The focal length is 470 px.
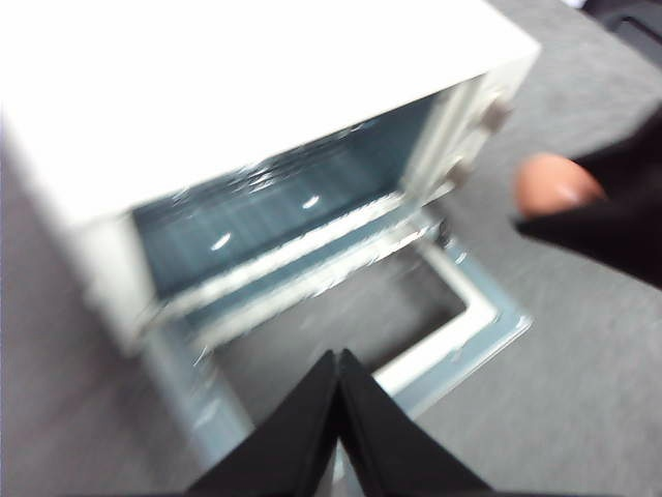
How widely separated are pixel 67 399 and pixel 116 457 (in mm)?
60

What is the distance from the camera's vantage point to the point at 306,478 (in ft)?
0.262

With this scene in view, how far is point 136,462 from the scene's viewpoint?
348 mm

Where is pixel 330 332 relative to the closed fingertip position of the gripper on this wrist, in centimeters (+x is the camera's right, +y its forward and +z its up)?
(-0.9, 31.3, -4.9)

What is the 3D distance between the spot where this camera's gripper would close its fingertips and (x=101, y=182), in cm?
16.6

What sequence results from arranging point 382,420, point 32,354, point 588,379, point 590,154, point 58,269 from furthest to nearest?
point 588,379
point 58,269
point 32,354
point 590,154
point 382,420

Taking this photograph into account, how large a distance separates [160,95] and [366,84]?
0.125 meters

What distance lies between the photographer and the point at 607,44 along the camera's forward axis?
2.746 feet

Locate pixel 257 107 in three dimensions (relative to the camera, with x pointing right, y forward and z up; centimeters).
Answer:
(-4.8, 27.5, 8.3)

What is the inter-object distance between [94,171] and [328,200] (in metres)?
0.283

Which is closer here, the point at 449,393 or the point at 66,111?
the point at 66,111

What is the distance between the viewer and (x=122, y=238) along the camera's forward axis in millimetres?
256

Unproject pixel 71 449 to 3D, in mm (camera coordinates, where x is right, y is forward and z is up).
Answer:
(-195, 344, -147)

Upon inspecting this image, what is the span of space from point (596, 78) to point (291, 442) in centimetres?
86.6

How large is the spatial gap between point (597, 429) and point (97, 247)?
43.8 cm

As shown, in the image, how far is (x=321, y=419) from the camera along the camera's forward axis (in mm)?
91

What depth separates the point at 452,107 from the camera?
1.224ft

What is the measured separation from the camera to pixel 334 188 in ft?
1.640

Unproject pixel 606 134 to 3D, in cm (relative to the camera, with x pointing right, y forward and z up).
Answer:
(38.9, 68.7, 16.7)

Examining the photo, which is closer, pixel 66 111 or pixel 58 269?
pixel 66 111

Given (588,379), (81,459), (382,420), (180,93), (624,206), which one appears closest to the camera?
(382,420)

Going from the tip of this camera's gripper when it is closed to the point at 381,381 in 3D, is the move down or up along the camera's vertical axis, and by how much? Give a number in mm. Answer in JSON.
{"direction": "down", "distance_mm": 74}

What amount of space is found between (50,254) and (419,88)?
35.0cm

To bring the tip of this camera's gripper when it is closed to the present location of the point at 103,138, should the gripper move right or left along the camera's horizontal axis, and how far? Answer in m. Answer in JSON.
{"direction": "left", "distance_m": 0.121}

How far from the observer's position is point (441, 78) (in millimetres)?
324

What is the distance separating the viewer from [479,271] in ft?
1.527

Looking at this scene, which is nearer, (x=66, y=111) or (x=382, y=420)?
(x=382, y=420)
